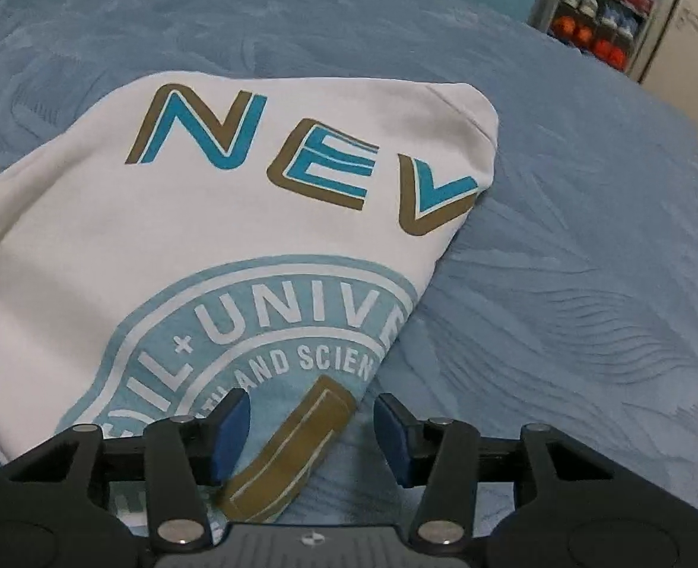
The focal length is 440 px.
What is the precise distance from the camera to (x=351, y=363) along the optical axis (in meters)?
0.159

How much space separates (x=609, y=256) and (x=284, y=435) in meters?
0.237

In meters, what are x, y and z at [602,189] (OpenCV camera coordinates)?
(0.212, -0.079, 0.319)

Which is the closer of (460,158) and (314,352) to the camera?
(314,352)

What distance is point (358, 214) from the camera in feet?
0.661

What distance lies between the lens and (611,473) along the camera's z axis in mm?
68

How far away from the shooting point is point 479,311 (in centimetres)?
20.5

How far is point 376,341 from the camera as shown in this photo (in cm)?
16.8

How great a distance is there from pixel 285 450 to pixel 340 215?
106mm

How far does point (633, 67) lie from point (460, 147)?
2577 mm

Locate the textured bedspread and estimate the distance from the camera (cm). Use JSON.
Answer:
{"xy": [606, 256], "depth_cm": 25.6}

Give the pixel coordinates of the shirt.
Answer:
(102, 232)

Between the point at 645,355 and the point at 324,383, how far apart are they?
0.594 feet

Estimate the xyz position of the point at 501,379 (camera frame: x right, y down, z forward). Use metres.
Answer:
(0.067, 0.041, 0.182)

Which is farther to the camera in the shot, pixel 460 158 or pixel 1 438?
pixel 460 158

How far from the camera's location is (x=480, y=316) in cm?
20.3

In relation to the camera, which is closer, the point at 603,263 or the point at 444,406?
the point at 444,406

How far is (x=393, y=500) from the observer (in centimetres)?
14.2

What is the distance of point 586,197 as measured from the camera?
301 mm
